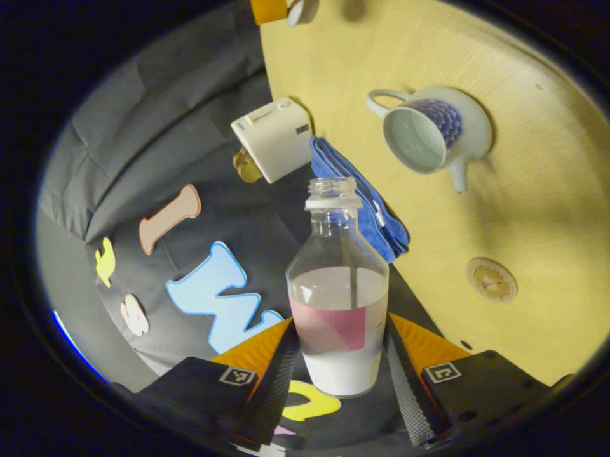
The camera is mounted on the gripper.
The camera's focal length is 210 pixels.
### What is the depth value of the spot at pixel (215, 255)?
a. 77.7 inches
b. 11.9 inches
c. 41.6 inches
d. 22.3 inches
d

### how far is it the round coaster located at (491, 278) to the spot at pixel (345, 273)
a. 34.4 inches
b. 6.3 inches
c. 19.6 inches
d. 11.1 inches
d

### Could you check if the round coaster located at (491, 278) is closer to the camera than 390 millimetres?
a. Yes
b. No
a

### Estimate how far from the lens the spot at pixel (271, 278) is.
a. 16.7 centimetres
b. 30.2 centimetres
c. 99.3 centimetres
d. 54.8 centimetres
d

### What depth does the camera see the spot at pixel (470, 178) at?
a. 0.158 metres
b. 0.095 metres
a

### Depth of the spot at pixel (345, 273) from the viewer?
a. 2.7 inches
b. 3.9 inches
b

